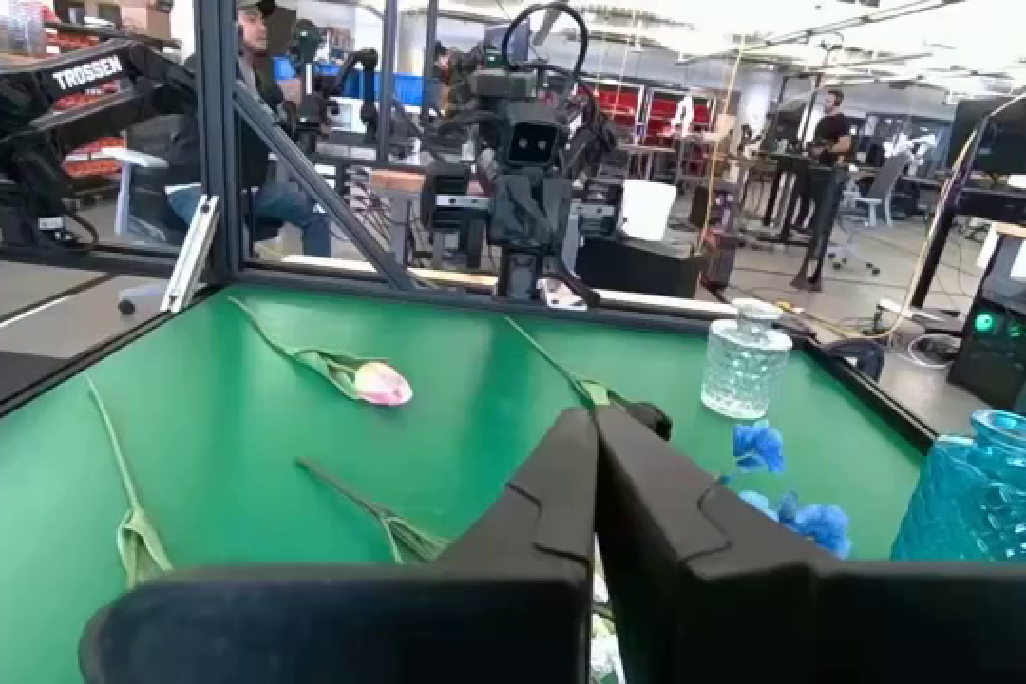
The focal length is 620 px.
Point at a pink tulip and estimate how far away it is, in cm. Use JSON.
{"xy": [382, 388], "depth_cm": 50.3}
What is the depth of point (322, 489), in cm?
39.7
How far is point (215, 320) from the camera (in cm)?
65.2
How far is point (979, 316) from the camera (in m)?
3.330
